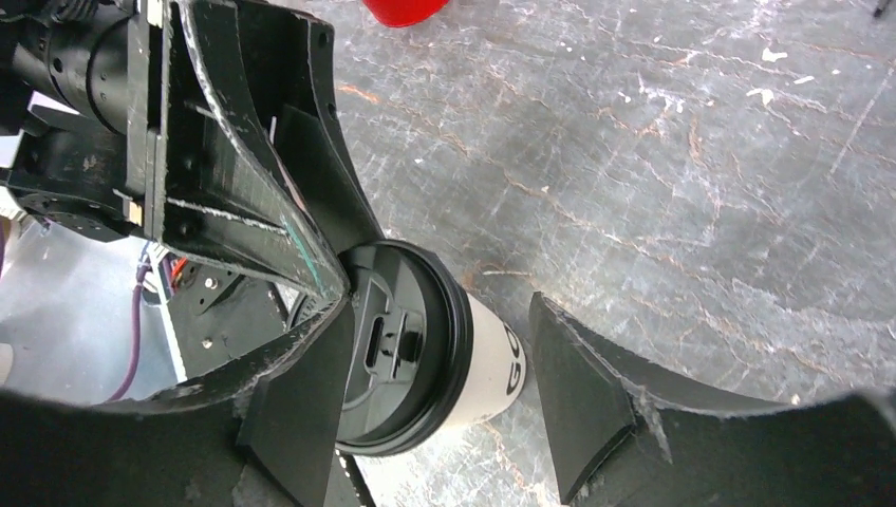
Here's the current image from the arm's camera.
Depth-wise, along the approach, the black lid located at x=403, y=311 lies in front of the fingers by 12 mm.
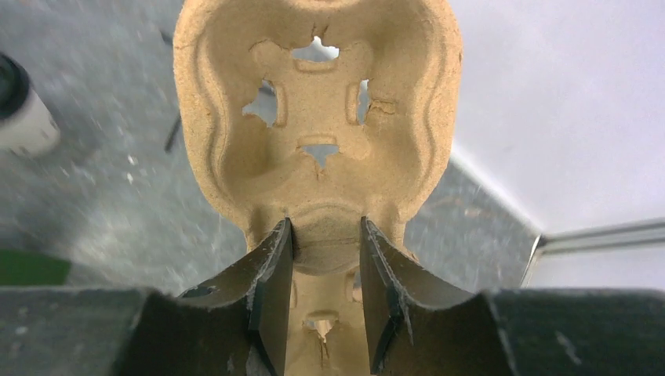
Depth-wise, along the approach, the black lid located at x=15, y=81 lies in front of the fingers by 210 mm.
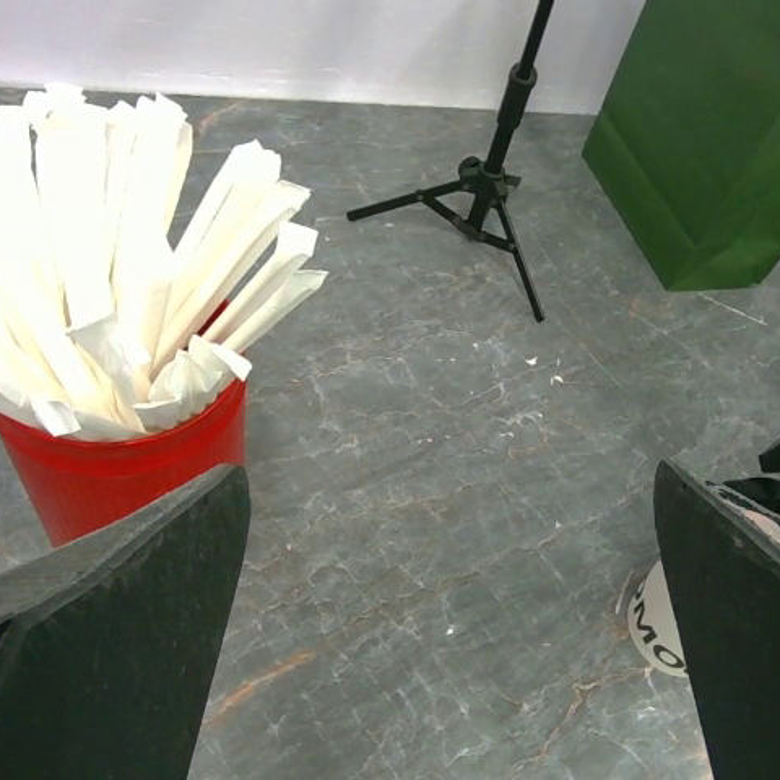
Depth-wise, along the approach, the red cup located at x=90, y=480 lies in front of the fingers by 72 mm.
